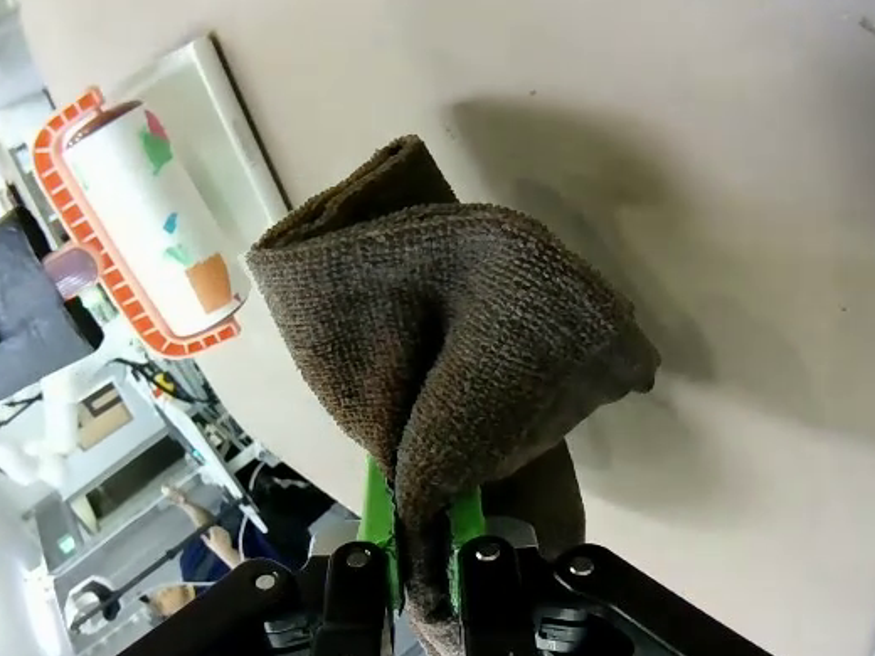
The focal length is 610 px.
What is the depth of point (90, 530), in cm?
531.3
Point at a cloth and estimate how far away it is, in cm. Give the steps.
Location: (453, 337)
Edges: (357, 440), (632, 314)
Span in pixels = sqrt((632 - 357)**2 + (440 - 314)**2) = 302 px
Physical span ~ 6.1 cm
Distance from the camera = focal length * physical span / span in pixels = 610 * 6.1 / 302 = 12.3 cm
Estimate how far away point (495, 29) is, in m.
0.15
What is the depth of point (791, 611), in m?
0.18
